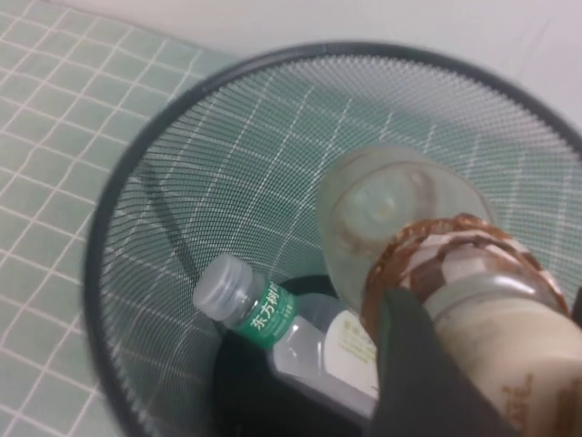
Q: Please report the distance between the lens and the point at (122,24).
A: 774 mm
Q: Which one is more in the foreground, the point at (92,61) or the point at (518,73)?
A: The point at (518,73)
Q: What's the straight distance from the point at (518,73) over to the point at (339,36)?
A: 172 mm
Q: Which sits in front relative to the camera, the point at (549,362) or the point at (25,102)?
A: The point at (549,362)
